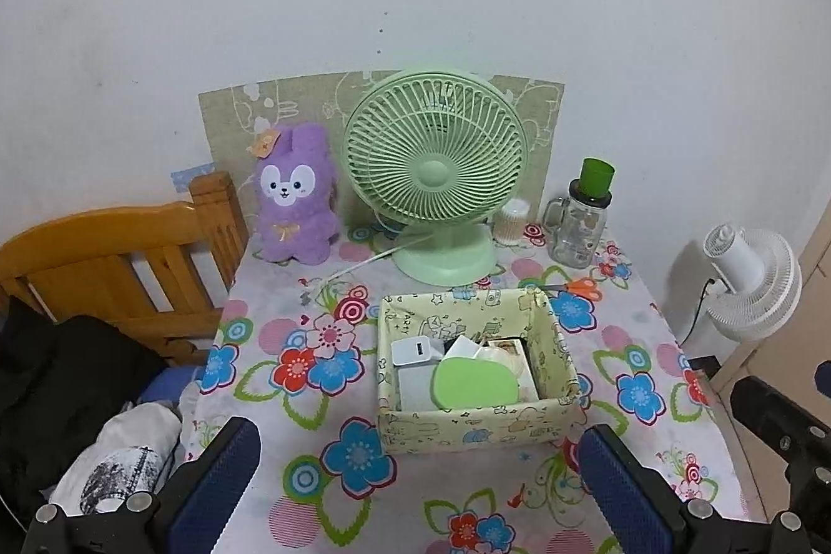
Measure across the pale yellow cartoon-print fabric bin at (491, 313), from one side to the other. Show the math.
Actual span ≈ 17.7 cm
Edges: (468, 290), (483, 447)
Span in pixels = √((483 − 468)² + (447 − 290)²) = 158 px
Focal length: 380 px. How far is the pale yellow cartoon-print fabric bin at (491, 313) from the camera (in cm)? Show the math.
Distance = focal length × actual span ÷ span in pixels = 380 × 17.7 ÷ 158 = 42.6 cm
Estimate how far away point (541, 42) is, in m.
0.470
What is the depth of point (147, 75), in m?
0.420
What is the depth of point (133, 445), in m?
0.505
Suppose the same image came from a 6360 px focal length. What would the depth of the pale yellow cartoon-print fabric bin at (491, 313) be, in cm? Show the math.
Distance = focal length × actual span ÷ span in pixels = 6360 × 17.7 ÷ 158 = 712.5 cm
